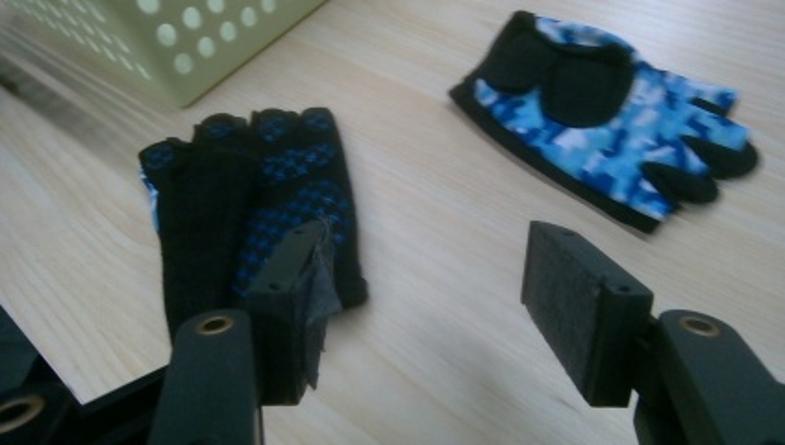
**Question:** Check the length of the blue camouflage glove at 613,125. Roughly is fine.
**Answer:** 0.11 meters.

